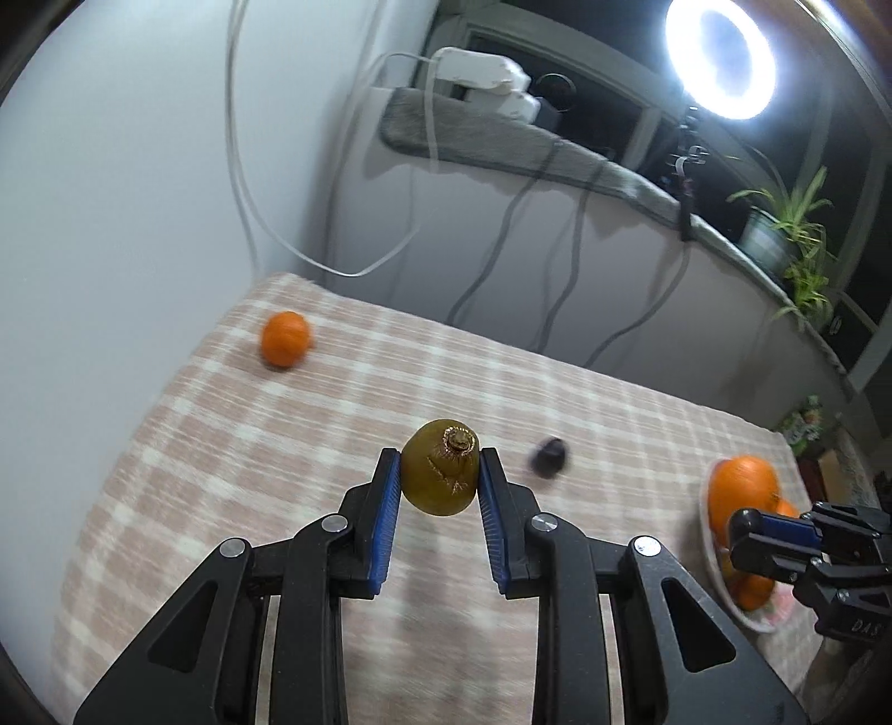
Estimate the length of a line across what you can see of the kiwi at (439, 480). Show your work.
Actual size ≈ 3.5 cm
Opposite edges: (438, 516), (441, 419)
Size in the image = √((441 − 438)² + (516 − 419)²) = 97 px
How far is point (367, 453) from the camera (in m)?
0.195
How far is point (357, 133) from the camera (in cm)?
34.1
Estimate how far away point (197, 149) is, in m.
0.131
